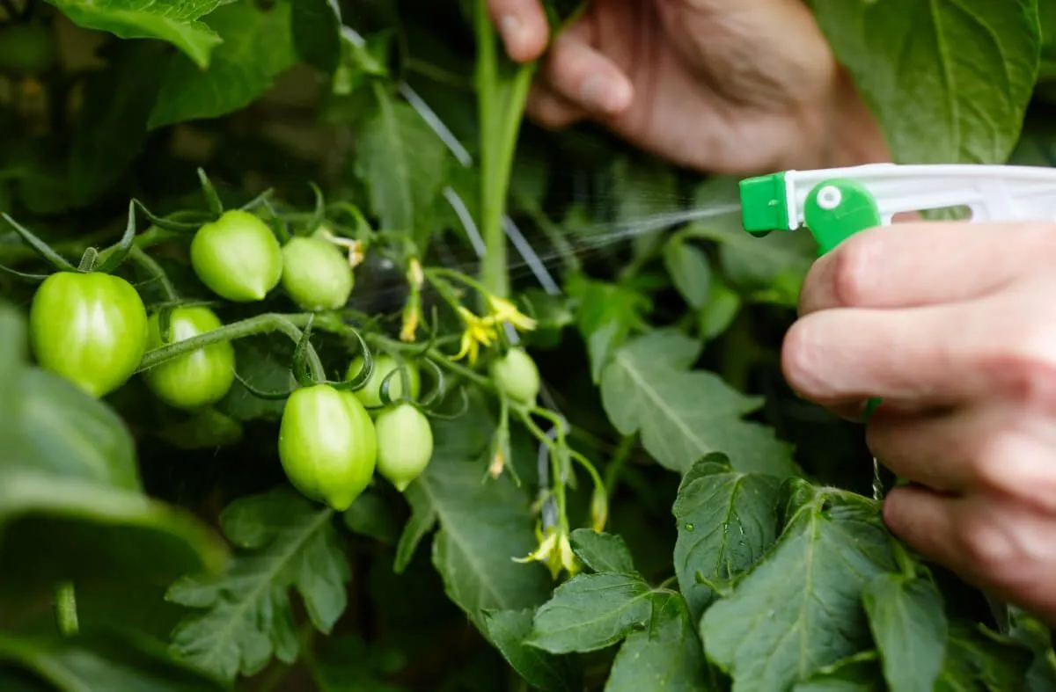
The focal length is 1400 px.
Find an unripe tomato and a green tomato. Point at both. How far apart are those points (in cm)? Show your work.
Unripe tomato: pixel (89, 329), depth ≈ 39.3 cm
Green tomato: pixel (327, 445), depth ≈ 42.1 cm
Offset in the image plane ≈ 7.2 cm
Depth offset = 42.1 - 39.3 = 2.8 cm
Straight-line distance = sqrt(offset in the image plane^2 + depth offset^2) = sqrt(7.2^2 + 2.8^2) = 7.7 cm
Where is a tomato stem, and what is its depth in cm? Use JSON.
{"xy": [239, 333], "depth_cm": 44.7}
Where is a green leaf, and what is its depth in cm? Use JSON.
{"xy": [474, 523], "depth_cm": 53.6}
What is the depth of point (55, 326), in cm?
39.4
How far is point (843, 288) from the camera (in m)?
0.440
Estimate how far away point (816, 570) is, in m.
0.429
